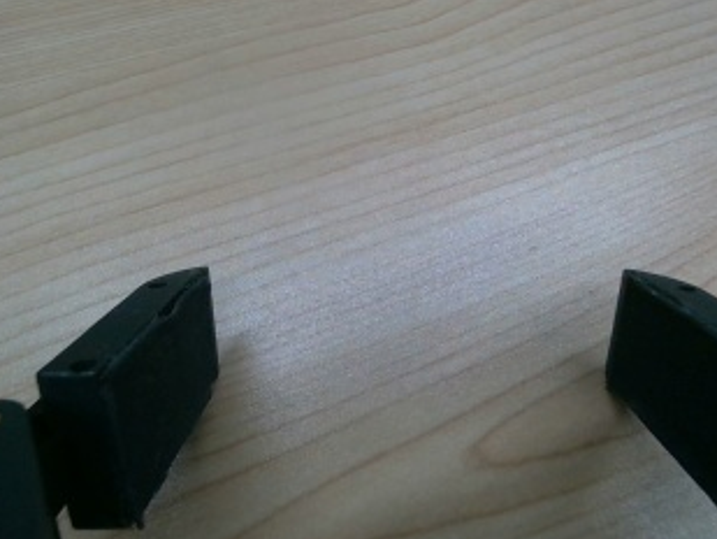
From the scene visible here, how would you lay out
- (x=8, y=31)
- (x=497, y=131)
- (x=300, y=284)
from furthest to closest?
(x=8, y=31) → (x=497, y=131) → (x=300, y=284)

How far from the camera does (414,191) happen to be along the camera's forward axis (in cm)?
12.3

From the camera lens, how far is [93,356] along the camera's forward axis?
0.203ft

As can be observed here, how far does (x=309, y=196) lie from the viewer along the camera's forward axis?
12.3cm

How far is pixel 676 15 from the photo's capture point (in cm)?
15.4

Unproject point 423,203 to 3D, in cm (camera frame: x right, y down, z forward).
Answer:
(1.6, -1.6, 12.2)

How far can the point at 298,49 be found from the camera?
0.483 feet

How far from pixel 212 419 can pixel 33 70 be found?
11.7 centimetres

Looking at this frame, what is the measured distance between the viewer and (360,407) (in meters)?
0.10

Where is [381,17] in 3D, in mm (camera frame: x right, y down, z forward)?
(7, -77, 154)

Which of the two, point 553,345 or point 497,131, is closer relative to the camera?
point 553,345

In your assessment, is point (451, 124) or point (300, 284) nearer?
point (300, 284)

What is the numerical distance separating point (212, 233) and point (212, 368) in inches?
1.42

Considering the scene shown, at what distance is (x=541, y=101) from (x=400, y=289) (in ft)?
0.23

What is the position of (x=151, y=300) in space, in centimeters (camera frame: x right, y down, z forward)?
(-3.1, 0.5, 7.6)

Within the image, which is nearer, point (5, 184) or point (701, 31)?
point (5, 184)

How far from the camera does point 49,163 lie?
128mm

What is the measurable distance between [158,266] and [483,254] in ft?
0.24

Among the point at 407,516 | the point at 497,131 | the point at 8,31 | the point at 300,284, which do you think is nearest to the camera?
the point at 407,516

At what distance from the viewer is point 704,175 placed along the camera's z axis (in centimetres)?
12.5

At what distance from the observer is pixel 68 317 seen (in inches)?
4.28

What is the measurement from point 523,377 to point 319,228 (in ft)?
0.18

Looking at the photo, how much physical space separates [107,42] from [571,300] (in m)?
0.15
